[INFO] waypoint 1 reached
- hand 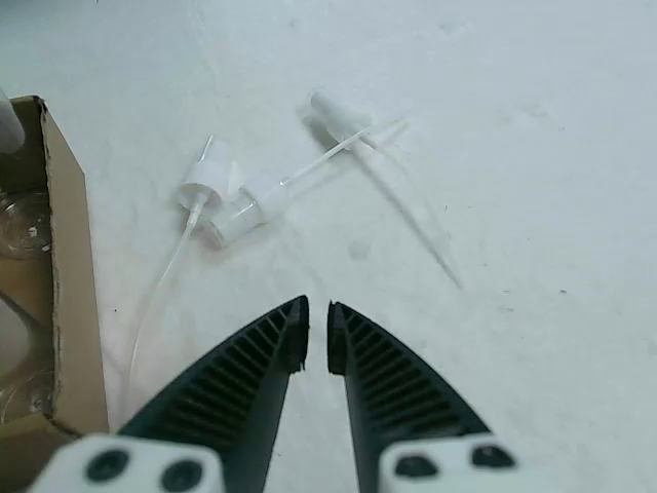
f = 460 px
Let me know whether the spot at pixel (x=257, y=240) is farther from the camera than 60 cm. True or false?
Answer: false
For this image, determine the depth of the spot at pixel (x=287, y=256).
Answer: 24.1 cm
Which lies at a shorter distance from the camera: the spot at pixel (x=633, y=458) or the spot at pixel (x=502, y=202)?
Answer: the spot at pixel (x=633, y=458)
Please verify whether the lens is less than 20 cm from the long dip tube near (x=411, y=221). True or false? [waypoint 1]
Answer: false
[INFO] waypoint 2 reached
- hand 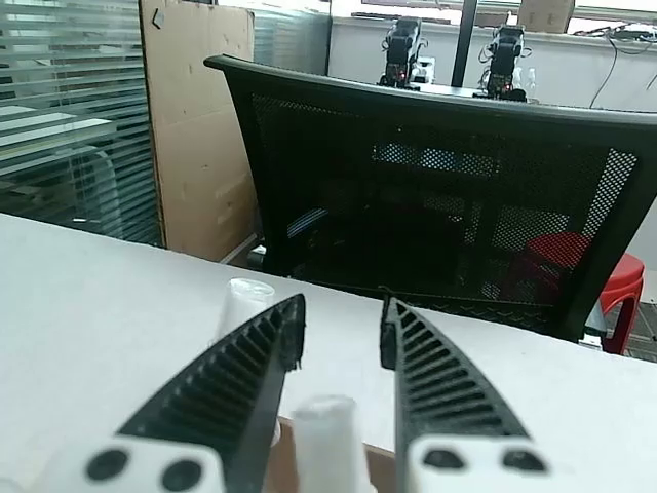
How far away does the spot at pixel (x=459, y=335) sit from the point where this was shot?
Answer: 41.6 cm
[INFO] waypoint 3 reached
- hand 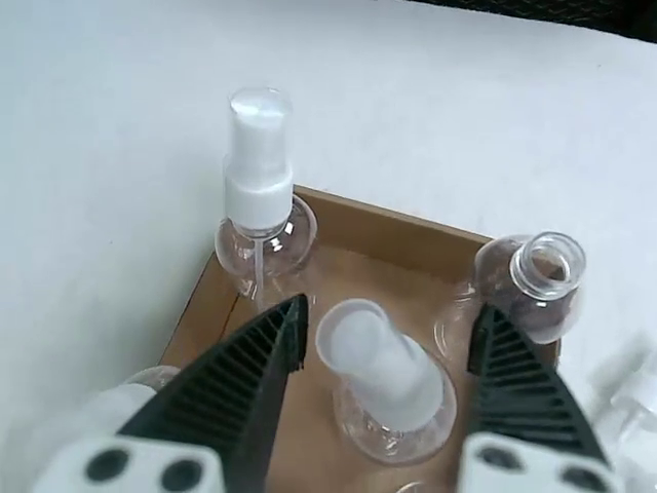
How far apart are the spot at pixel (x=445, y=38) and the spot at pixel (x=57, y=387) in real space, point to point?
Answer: 35.0 cm
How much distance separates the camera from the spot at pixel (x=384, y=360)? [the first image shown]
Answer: 10.6 cm
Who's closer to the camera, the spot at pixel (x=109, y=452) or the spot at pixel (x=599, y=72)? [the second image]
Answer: the spot at pixel (x=109, y=452)
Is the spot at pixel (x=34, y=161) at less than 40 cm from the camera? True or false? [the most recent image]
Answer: true
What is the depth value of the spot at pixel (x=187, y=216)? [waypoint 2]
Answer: 100.8 cm
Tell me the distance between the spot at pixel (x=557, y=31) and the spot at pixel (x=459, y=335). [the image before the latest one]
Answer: 164.5 cm
